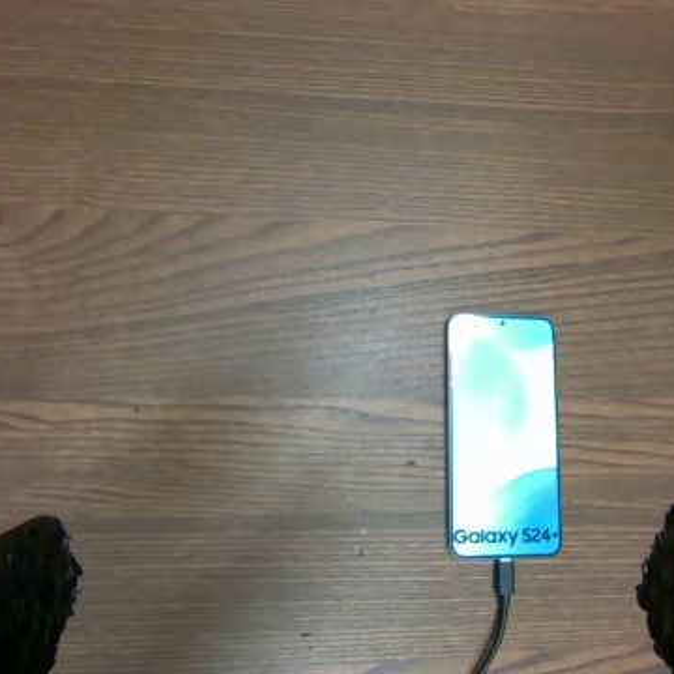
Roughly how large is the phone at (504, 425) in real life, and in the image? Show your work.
Real size ≈ 15.9 cm
Edges: (504, 315), (504, 556)
Apparent size = 556 - 315 = 241 px
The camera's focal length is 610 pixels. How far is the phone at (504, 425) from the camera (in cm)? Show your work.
Distance = focal length * real size / apparent size = 610 * 15.9 / 241 = 40.2 cm
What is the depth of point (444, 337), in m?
0.413
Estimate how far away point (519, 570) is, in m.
0.400
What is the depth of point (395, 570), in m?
0.388
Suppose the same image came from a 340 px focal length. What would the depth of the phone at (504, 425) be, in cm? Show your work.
Distance = focal length * real size / apparent size = 340 * 15.9 / 241 = 22.4 cm
